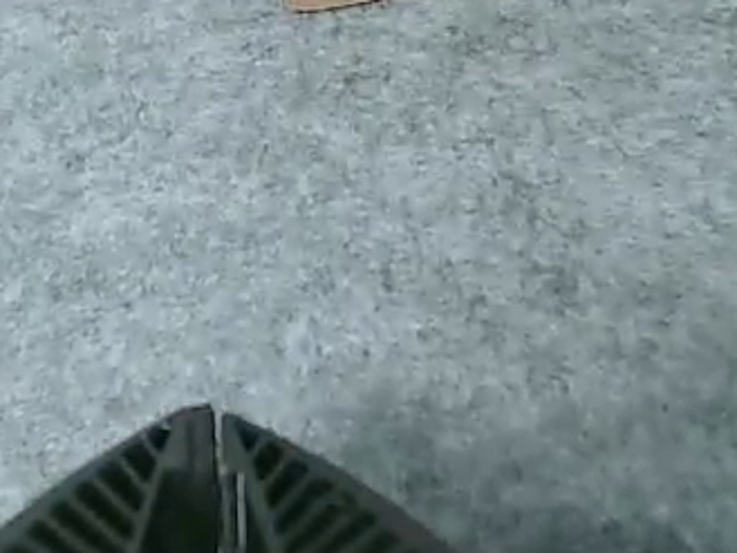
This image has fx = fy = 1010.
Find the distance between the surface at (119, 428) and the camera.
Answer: 20.2cm
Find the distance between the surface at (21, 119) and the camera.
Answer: 25.3cm
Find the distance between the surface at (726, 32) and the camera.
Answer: 25.0cm
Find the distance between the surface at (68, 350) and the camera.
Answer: 21.3cm
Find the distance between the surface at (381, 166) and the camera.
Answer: 23.5cm
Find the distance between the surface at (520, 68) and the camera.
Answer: 24.9cm
